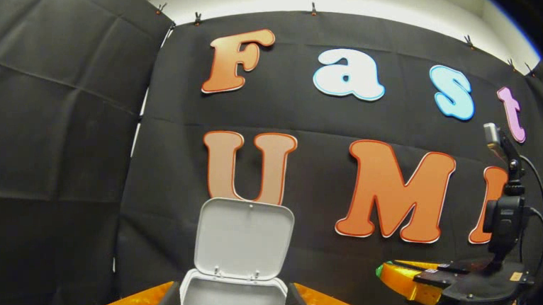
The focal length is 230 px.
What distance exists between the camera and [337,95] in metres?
0.747

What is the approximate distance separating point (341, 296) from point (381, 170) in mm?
508

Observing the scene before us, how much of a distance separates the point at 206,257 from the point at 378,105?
74.2cm

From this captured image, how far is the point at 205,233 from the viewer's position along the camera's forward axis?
46.7 centimetres

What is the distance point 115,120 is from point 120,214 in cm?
45.6

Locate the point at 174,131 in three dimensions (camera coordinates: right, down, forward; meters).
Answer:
(-0.389, -0.102, 0.859)

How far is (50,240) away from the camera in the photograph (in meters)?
0.435

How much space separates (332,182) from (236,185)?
331 millimetres

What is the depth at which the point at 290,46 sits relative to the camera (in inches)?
32.28

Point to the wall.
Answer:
(28, 153)

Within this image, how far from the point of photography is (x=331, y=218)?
2.234 feet

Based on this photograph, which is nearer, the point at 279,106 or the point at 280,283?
the point at 280,283

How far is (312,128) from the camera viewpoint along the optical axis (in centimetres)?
74.8

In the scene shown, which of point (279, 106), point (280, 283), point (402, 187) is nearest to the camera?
point (280, 283)

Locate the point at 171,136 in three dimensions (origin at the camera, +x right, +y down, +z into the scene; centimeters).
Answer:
(-40.2, -7.9, 85.2)

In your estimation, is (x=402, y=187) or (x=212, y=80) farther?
(x=212, y=80)

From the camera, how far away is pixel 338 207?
682mm

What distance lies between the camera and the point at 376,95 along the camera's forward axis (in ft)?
2.354
